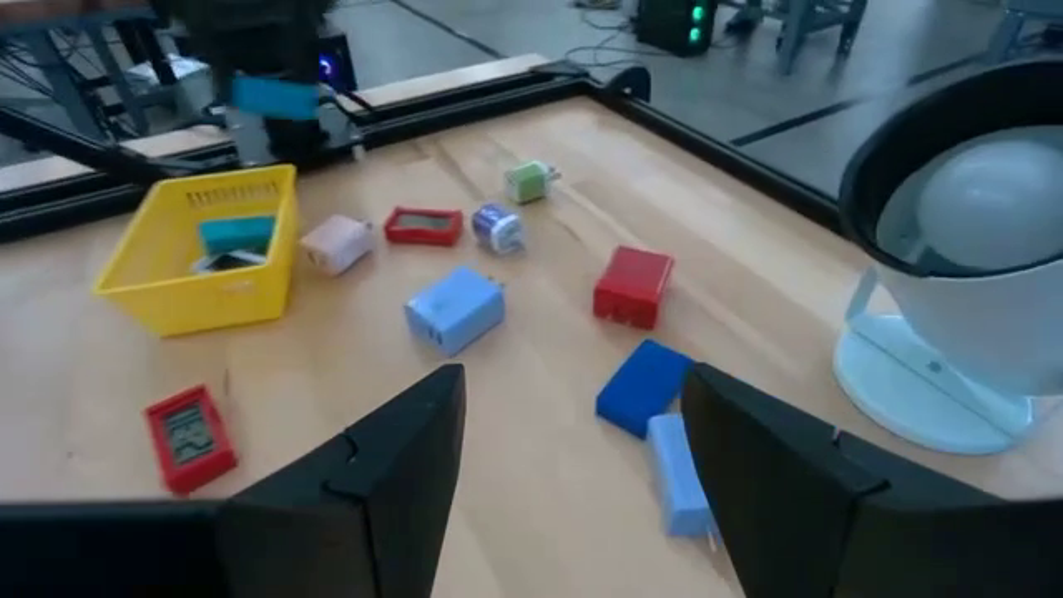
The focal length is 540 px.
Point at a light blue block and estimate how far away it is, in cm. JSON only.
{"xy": [685, 504], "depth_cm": 25.5}
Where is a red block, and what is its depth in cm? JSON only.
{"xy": [628, 289], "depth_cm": 37.4}
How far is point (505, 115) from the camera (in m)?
0.671
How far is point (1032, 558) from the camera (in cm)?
4.0
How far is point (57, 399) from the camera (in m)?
0.351
